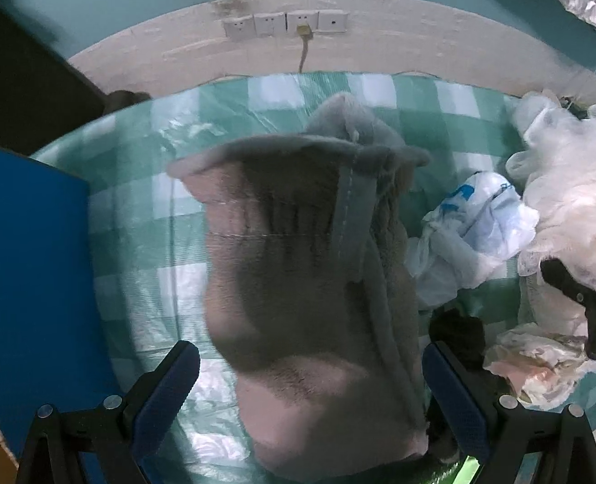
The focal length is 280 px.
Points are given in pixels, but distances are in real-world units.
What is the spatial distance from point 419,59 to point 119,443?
3.516 feet

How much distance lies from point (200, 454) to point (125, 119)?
0.924ft

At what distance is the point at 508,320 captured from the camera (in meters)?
0.165

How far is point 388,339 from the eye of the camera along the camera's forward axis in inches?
5.28

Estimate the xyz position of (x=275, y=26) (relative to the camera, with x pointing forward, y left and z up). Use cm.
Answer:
(60.5, 6.9, 60.1)

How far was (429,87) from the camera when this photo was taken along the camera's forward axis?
17.8 cm

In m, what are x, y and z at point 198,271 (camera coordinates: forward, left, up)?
(0.177, 0.067, -0.019)

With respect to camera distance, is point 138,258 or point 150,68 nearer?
point 138,258

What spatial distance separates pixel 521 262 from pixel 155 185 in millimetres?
274

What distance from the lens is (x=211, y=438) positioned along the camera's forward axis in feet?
0.551

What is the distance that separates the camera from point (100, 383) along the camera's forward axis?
15.7 cm

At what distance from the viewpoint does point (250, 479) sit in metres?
0.164

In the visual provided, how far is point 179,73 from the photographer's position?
2.443 feet

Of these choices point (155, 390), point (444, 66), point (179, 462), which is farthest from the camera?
point (444, 66)

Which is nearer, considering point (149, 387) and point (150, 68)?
point (149, 387)

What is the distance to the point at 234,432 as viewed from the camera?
0.551ft

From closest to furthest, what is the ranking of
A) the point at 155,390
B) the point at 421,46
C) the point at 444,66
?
the point at 155,390 → the point at 421,46 → the point at 444,66

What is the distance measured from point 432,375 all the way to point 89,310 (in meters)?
0.232

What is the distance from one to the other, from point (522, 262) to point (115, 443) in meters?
0.241

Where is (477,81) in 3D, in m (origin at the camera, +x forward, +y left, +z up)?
(0.797, -0.688, 0.652)

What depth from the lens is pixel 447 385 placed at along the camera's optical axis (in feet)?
0.270

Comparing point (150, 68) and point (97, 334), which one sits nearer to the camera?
point (97, 334)

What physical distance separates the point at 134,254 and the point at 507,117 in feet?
1.058
